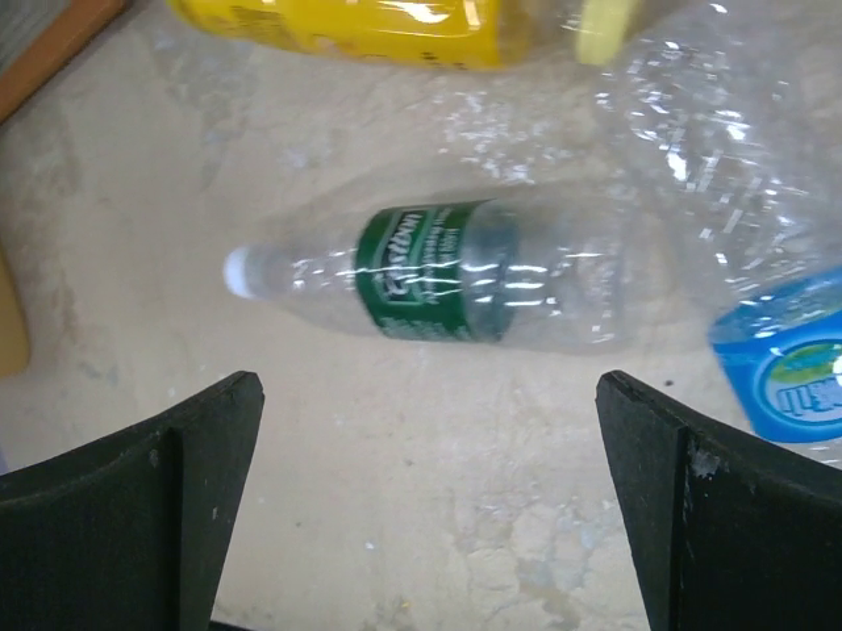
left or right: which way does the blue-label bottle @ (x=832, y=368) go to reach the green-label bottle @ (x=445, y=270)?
left
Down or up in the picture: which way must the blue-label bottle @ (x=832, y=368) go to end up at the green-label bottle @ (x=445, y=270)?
up
